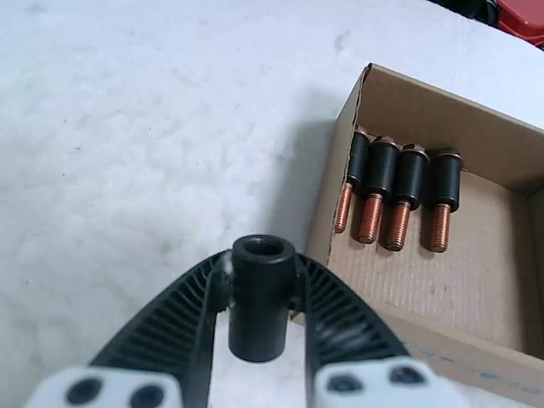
Query: Depth estimate for the spot at (102,165), please. (Unit: cm) Round it.
Result: 22
Query: Depth estimate for the spot at (269,341), please. (Unit: cm) Round it.
Result: 13
Query: Depth estimate for the black sleeve at (261,298), please. (Unit: cm) Round it.
Result: 12
Query: Depth estimate for the cardboard box at (442,110), please. (Unit: cm) Round it.
Result: 23
